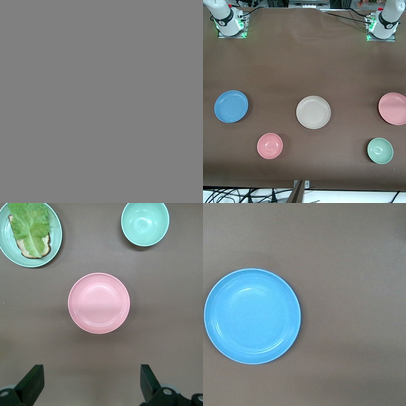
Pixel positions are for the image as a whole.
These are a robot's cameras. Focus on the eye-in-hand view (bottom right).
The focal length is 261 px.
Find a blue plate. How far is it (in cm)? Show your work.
Location: (251, 317)
Edges: (203, 316), (301, 316)
Span in the image = 301 - 203 = 98 px
Physical span ~ 20.1 cm
Distance from the camera = focal length * physical span / span in the image = 261 * 20.1 / 98 = 53.5 cm
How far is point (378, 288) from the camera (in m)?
0.540
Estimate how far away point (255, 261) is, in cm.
53.6
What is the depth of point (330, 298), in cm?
54.6
